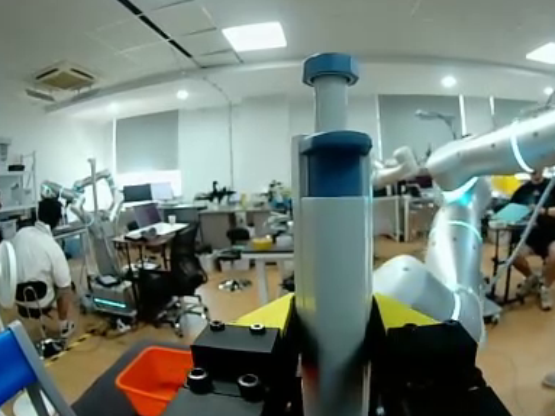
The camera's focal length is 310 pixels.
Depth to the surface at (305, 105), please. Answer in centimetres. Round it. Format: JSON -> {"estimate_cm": 497}
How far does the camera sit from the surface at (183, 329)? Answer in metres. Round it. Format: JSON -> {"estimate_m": 2.31}
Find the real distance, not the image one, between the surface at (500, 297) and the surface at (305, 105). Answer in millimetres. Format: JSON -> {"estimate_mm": 4134}
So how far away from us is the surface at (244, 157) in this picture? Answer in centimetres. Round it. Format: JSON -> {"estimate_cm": 519}
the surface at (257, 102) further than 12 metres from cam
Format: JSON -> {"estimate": false}
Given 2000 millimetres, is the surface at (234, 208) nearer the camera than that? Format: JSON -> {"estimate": false}
